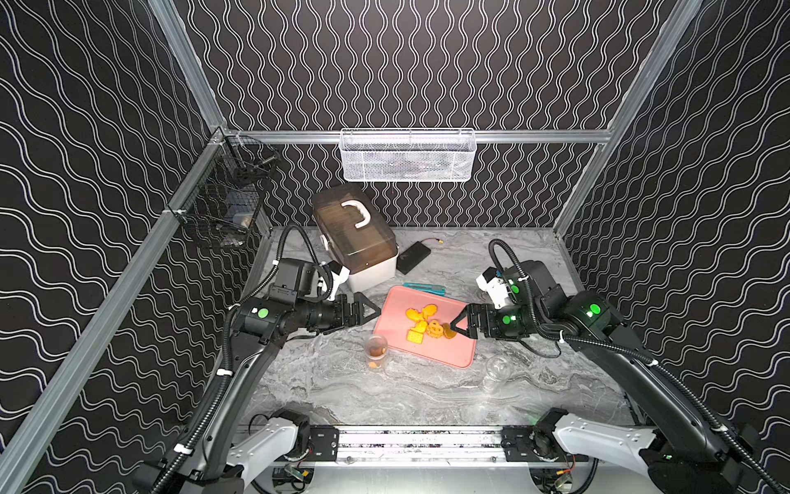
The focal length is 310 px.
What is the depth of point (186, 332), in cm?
80.4
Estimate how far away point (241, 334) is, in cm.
46.0
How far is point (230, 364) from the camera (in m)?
0.433
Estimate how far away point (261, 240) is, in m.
1.252
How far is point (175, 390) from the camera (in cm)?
76.5
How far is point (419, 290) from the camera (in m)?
1.050
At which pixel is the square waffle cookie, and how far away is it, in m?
(412, 336), 0.927 m
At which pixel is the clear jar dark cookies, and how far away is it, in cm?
(376, 348), 85.1 cm
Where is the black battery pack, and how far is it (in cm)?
(415, 253), 112.2 cm
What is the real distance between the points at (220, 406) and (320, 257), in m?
0.754
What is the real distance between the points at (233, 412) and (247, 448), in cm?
14.9
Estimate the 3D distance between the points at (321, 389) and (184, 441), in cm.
48.2
